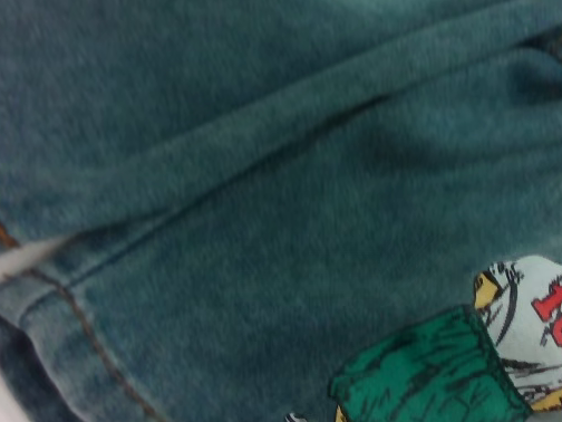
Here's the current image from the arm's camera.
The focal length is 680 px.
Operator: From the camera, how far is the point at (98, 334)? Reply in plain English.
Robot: The point at (98, 334) has a depth from the camera of 20.1 cm.
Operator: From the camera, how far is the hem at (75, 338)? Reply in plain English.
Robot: The hem at (75, 338) has a depth from the camera of 19.9 cm.
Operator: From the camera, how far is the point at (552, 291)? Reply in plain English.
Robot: The point at (552, 291) has a depth from the camera of 26.0 cm.
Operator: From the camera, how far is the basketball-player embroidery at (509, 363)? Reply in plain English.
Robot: The basketball-player embroidery at (509, 363) has a depth from the camera of 24.4 cm.
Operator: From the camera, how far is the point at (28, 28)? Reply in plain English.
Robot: The point at (28, 28) has a depth from the camera of 23.0 cm.
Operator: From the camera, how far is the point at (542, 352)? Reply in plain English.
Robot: The point at (542, 352) has a depth from the camera of 24.9 cm.
